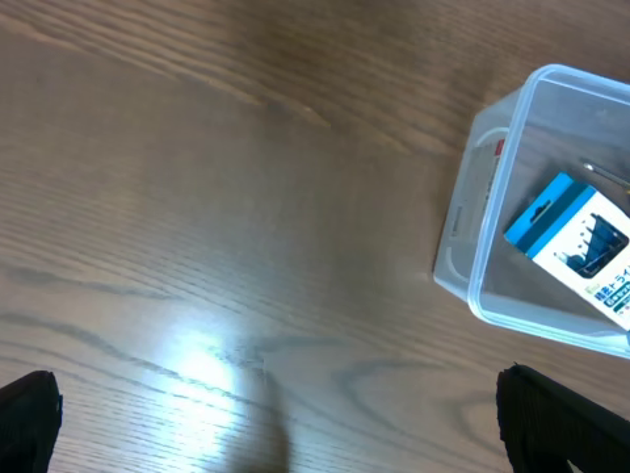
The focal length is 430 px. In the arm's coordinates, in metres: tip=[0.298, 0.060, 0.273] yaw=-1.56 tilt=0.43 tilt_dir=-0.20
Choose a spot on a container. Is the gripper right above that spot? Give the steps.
Container: pixel (579, 117)
Where the gripper would land: (259, 261)
Offset right in the picture ≈ 0.271 m
Offset up in the picture ≈ 0.129 m
Picture right, in the arm's axes = (cos(yaw), sin(yaw)) = (cos(-1.56), sin(-1.56)) = (0.011, -1.000)
Picture up, in the arm's axes = (-sin(yaw), cos(yaw)) = (1.000, 0.011)
Move = offset right · picture right + offset up · picture up = 0.271 · (0.011, -1.000) + 0.129 · (1.000, 0.011) = (0.132, -0.270) m
New position = tip + move = (0.298, 0.060) + (0.132, -0.270) = (0.430, -0.210) m
Distance to move = √(0.132² + (-0.270)²) = 0.301 m
Lined up (within 0.02 m)? 0.301 ≥ 0.02, so no
